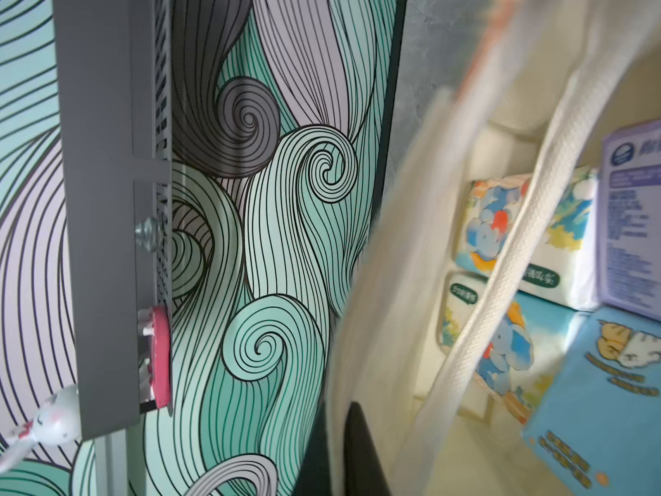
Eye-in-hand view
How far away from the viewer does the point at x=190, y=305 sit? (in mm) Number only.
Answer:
379
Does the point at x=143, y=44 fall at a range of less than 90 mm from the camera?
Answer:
No.
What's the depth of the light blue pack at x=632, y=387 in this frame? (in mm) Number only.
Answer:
151
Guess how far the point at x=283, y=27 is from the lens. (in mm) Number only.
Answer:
381
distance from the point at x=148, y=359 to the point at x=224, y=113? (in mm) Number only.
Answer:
279
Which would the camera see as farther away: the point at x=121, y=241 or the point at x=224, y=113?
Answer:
point at x=224, y=113
